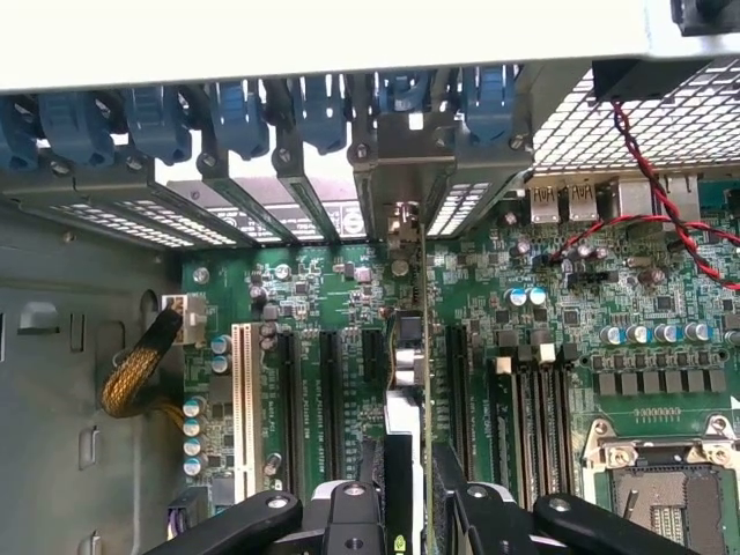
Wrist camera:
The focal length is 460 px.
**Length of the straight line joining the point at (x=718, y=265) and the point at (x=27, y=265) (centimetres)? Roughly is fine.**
29 centimeters

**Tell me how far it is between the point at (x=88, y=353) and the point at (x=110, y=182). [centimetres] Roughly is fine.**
8 centimeters

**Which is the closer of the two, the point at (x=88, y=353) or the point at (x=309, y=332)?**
the point at (x=88, y=353)

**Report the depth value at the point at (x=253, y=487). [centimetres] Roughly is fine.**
21 centimeters

